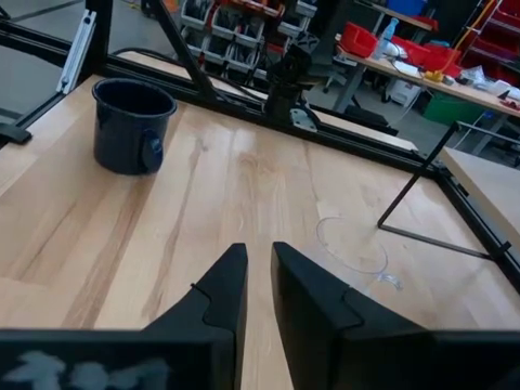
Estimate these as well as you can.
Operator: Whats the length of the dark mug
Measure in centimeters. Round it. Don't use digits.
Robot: twelve centimetres
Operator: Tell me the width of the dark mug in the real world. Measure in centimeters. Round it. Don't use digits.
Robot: eight centimetres
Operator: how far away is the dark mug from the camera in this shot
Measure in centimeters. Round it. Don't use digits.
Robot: forty-five centimetres
